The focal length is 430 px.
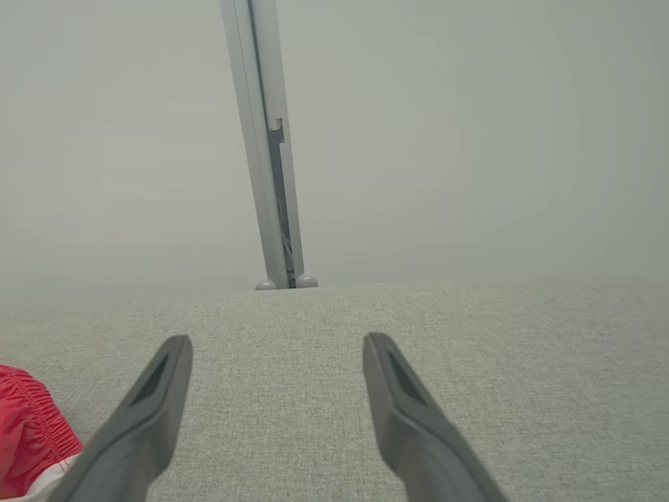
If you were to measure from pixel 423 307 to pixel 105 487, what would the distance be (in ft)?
1.174

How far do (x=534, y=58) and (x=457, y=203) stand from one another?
211 millimetres

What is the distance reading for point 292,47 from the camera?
2.109 feet

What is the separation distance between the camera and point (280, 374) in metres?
0.305

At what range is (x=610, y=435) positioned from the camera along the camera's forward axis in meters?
0.251

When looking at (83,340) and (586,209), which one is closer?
(83,340)

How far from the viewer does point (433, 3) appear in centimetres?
62.6

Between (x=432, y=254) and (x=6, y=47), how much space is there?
742mm

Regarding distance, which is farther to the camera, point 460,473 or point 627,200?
point 627,200

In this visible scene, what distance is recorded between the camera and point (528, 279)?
0.445m

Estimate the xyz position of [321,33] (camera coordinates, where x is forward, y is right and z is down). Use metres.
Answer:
(0.636, -0.021, -0.301)

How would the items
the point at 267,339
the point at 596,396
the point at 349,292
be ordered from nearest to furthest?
the point at 596,396 → the point at 267,339 → the point at 349,292

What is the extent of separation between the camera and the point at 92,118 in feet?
2.142

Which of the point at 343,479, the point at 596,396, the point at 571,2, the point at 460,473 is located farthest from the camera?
the point at 571,2

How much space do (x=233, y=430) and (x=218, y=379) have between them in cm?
5.6

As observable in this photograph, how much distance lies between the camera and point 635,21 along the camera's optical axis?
634 millimetres

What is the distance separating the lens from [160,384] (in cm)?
8.2

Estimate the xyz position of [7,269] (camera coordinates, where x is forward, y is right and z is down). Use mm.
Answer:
(731, -622, 28)

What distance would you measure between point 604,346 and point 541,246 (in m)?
0.435

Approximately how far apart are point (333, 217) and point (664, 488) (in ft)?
1.847

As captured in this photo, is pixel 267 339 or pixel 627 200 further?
pixel 627 200

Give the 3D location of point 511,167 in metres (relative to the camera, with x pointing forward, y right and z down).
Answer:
(0.698, 0.260, -0.122)

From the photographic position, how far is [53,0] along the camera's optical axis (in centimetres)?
59.9
